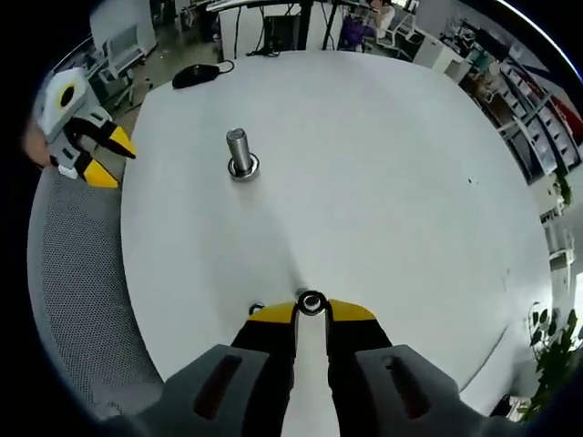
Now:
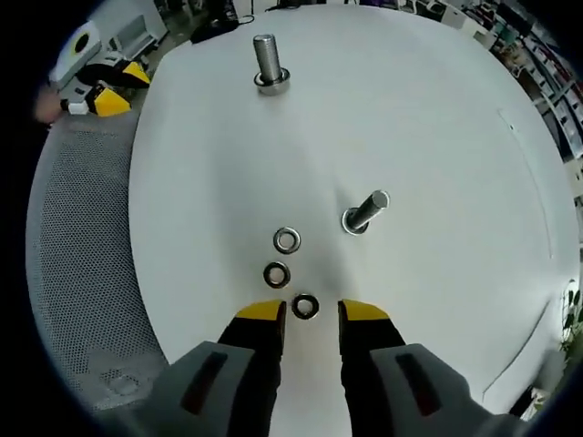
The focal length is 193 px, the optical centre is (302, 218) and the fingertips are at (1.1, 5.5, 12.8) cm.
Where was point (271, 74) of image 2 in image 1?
[242, 165]
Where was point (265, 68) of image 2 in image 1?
[238, 160]
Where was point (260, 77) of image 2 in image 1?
[234, 165]
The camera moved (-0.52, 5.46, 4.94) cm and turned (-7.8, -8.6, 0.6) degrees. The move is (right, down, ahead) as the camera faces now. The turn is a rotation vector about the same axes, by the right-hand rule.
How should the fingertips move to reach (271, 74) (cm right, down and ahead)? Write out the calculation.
In image 1: (242, 165)
Lens distortion: too large to triangulate
Depth by eye ≈ 14.5 cm
Right of the camera ≈ -3.0 cm
Down from the camera ≈ -13.8 cm
From the fingertips = (right, down, depth) − fingertips = (-3.0, -13.8, 14.5) − (1.1, 5.5, 12.8) = (-4.1, -19.3, 1.7) cm
Would closing now pinch that exact spot? no
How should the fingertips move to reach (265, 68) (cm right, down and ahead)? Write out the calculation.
In image 1: (238, 160)
Lens distortion: too large to triangulate
Depth by eye ≈ 13.8 cm
Right of the camera ≈ -3.5 cm
Down from the camera ≈ -14.0 cm
From the fingertips = (right, down, depth) − fingertips = (-3.5, -14.0, 13.8) − (1.1, 5.5, 12.8) = (-4.6, -19.5, 1.0) cm
Would closing now pinch that exact spot? no
